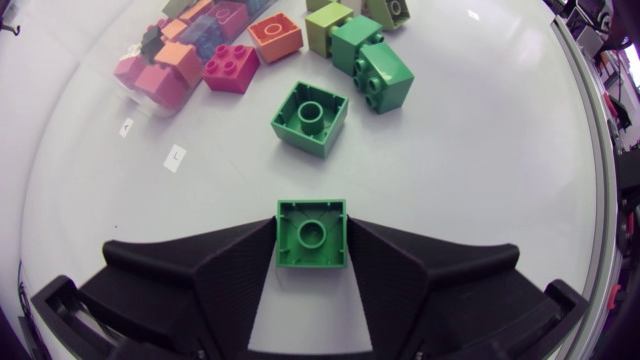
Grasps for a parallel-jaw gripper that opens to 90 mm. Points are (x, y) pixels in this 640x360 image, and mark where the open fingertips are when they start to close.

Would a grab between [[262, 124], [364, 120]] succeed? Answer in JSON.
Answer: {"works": true}

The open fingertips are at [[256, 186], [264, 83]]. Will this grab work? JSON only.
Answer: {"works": false, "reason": "slips"}

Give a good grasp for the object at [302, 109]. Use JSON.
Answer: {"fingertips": [[274, 110], [354, 144]]}

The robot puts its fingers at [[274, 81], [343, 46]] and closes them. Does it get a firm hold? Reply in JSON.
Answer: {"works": false, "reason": "finger_hits_object"}

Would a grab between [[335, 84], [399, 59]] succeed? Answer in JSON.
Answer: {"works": true}

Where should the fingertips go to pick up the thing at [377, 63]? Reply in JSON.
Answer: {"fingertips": [[331, 83], [400, 57]]}

